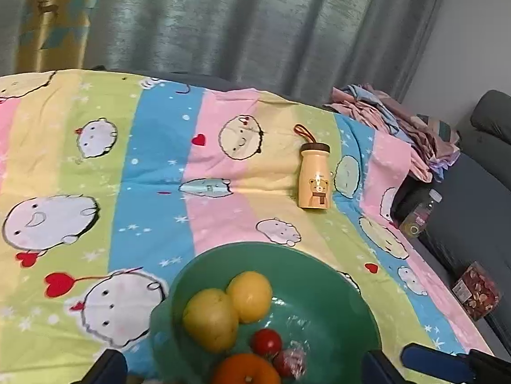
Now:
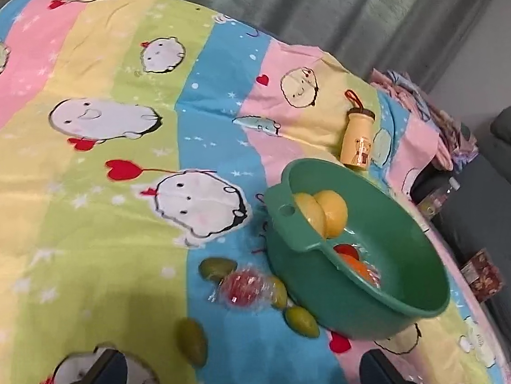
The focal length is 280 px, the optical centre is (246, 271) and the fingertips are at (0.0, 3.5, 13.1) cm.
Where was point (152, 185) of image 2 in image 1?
[81, 297]
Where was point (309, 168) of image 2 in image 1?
[213, 259]
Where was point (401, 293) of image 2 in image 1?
[339, 367]
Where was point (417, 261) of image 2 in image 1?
[351, 332]
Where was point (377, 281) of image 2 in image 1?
[296, 367]
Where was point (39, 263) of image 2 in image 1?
out of view
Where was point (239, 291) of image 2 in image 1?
out of view
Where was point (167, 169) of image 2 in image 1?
[96, 275]
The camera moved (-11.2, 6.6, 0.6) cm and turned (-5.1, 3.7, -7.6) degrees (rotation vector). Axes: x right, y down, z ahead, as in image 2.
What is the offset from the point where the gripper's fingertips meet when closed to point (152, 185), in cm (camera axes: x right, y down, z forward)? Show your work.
In image 1: (81, 297)
Lens distortion: too large to triangulate
Depth ≈ 26.0 cm
Right of the camera ≈ -9.4 cm
Down from the camera ≈ -8.7 cm
Offset = (right, down, depth) − fingertips = (-9.4, -8.7, 26.0) − (0.0, 3.5, 13.1) = (-9.4, -12.2, 12.9) cm
Is that point where the fingertips would close? no
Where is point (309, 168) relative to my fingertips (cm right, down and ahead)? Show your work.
In image 1: (213, 259)
Lens distortion: small
Corrected for the turn = (213, 259) rotated by (5.1, -3.7, 7.6) degrees = (198, 228)
Shift in x = 198 − 309 = -111 px
Pixels from centre = 198 − 246 = -48 px
Depth = (focal length × move right − pixels from centre × move ahead) / shift = (280 × (-11.2) − (-48) × 0.6) / (-111) = (-3136 − (-28.8)) / (-111) = -3107.2 / (-111) = 28.0 cm
Right of the camera ≈ 6.7 cm
Down from the camera ≈ -11.1 cm
Offset = (right, down, depth) − fingertips = (6.7, -11.1, 28.0) − (0.0, 3.5, 13.1) = (6.7, -14.6, 14.9) cm
Is that point where the fingertips would close? no
